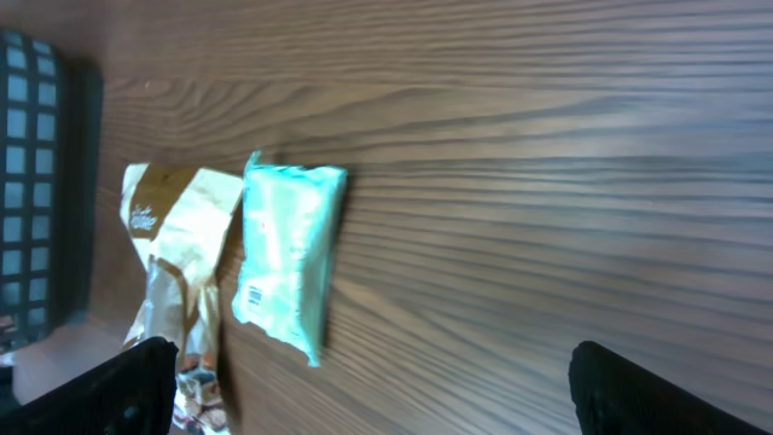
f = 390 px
What's the forward offset of the teal plastic Kleenex tissue pack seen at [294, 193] from the fingertips along the tool axis?
Options: 5 cm | 8 cm | 14 cm
14 cm
What's the forward offset of the brown pouch from the fingertips along the tool axis?
Options: 13 cm | 20 cm | 8 cm | 32 cm
20 cm
From the jaws, how far left or right is the brown pouch?
Options: right: 16 cm | left: 16 cm
left: 16 cm
Which direction and how far sideways to align the fingertips with the teal plastic Kleenex tissue pack?
Options: left: 5 cm | right: 5 cm
left: 5 cm
